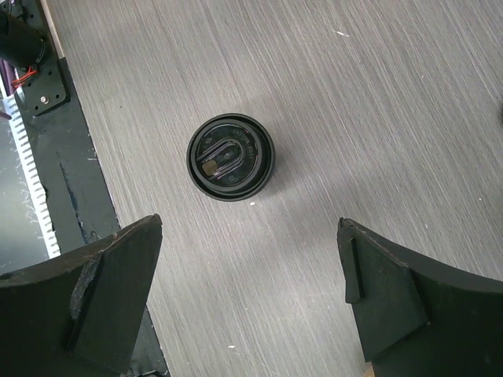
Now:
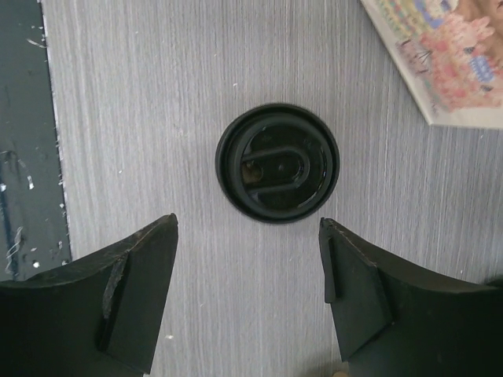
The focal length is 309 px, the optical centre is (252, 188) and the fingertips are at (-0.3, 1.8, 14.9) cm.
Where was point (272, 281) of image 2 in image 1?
[297, 269]
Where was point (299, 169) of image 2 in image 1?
[240, 151]
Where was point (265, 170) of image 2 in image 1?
[217, 161]
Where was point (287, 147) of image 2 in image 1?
[223, 140]
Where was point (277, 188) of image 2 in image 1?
[228, 170]
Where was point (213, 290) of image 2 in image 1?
[251, 292]
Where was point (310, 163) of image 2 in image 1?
[243, 144]
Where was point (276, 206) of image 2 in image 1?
[232, 182]
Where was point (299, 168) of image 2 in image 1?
[239, 151]
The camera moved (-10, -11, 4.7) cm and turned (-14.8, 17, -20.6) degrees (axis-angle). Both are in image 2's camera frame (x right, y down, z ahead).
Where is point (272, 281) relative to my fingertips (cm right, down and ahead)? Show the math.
Same point in image 1: (297, 269)
Lens distortion: small
Corrected for the turn = (297, 269) rotated by (14.8, -17, 20.6) degrees = (189, 183)
Parallax in y = 183 − 281 = -98 px
Pixels from centre = 183 − 188 = -5 px
Depth = (focal length × move down − pixels from centre × move ahead) / parallax = (309 × (-11) − (-5) × 4.7) / (-98) = (-3399 − (-23.5)) / (-98) = -3375.5 / (-98) = 34.4 cm
Right of the camera = (x − centre x) × depth / focal length = (272 − 252) × 34.4 / 309 = 2.2 cm
Down from the camera = (y − centre y) × depth / focal length = (281 − 188) × 34.4 / 309 = 10.4 cm
From the fingertips = (right, down, depth) − fingertips = (2.2, 10.4, 34.4) − (-0.3, 1.8, 14.9) = (2.5, 8.6, 19.5) cm
Between the fingers? no
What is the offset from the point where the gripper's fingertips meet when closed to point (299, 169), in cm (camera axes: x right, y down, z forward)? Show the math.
Same point in image 1: (240, 151)
Lens distortion: small
Corrected for the turn = (240, 151) rotated by (14.8, -17, 20.6) degrees = (173, 42)
Parallax in y = 42 − 169 = -127 px
Pixels from centre = 42 − 188 = -146 px
Depth = (focal length × move down − pixels from centre × move ahead) / parallax = (309 × (-11) − (-146) × 4.7) / (-127) = (-3399 − (-686.2)) / (-127) = -2712.8 / (-127) = 21.4 cm
Right of the camera = (x − centre x) × depth / focal length = (299 − 252) × 21.4 / 309 = 3.3 cm
Down from the camera = (y − centre y) × depth / focal length = (169 − 188) × 21.4 / 309 = -1.3 cm
From the fingertips = (right, down, depth) − fingertips = (3.3, -1.3, 21.4) − (-0.3, 1.8, 14.9) = (3.6, -3.1, 6.5) cm
Between the fingers? no
